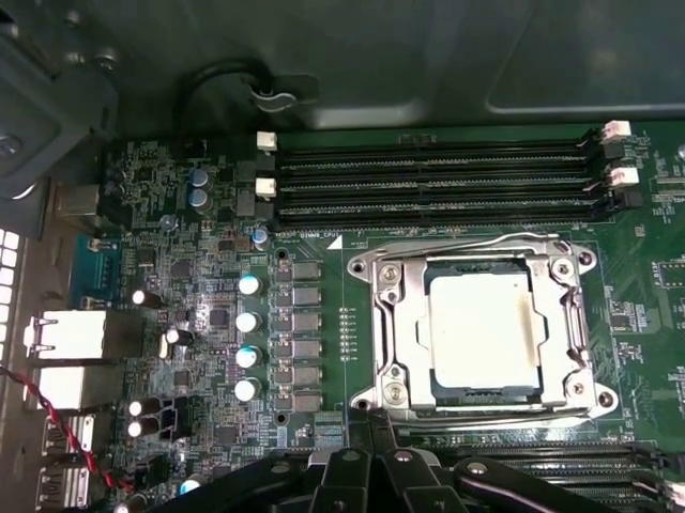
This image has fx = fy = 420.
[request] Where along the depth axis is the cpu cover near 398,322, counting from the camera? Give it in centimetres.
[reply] 16.7 centimetres
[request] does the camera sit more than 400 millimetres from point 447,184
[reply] no
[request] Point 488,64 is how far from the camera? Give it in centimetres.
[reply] 15.5 centimetres
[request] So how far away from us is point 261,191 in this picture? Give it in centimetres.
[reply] 16.7 centimetres
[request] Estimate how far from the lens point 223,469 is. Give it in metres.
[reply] 0.161 metres
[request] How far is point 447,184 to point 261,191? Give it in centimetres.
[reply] 7.9 centimetres
